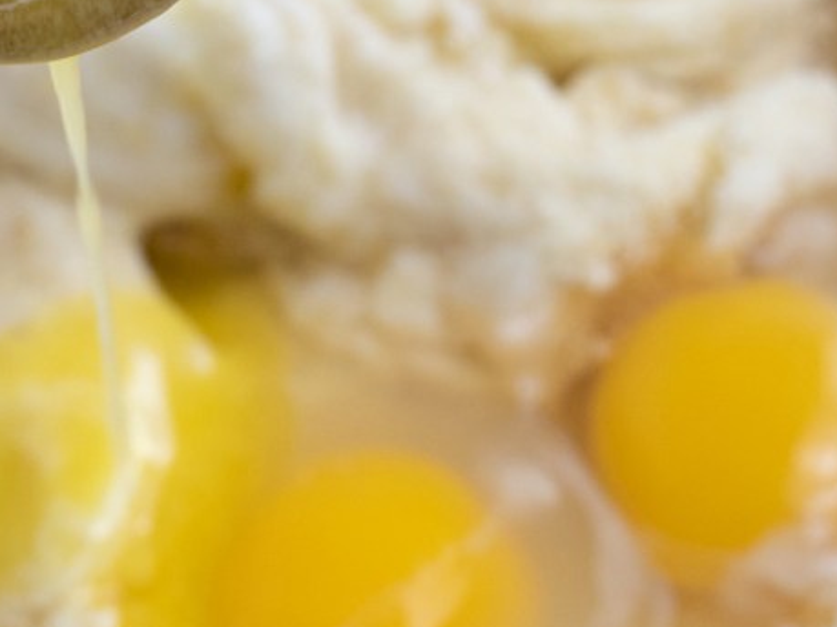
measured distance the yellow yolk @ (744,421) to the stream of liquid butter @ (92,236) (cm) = 7.3
